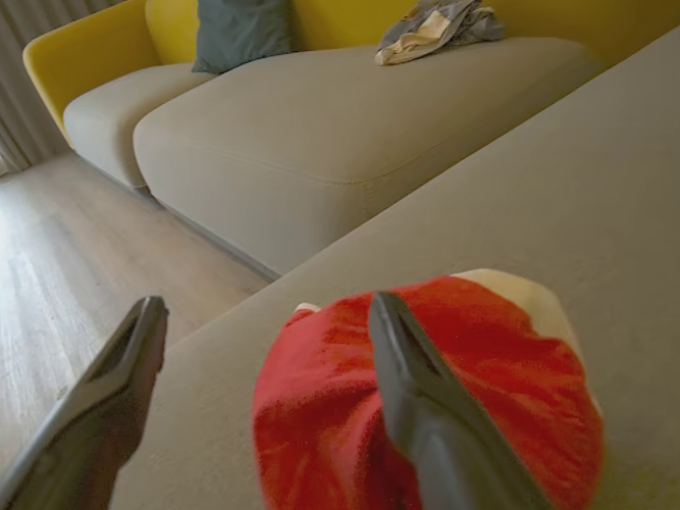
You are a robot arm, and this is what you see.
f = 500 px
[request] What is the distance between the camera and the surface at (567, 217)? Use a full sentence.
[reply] Measured from the camera, the surface at (567, 217) is 418 mm away.
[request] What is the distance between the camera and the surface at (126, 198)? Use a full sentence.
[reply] The surface at (126, 198) lies at roughly 1837 mm from the camera.
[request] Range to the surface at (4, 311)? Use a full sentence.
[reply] The depth at the surface at (4, 311) is 1359 mm.
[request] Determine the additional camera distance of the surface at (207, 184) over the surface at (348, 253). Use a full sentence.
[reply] The depth gap between the surface at (348, 253) and the farther surface at (207, 184) is 566 mm.
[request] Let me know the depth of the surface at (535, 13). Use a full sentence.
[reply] The distance from the camera to the surface at (535, 13) is 909 mm.
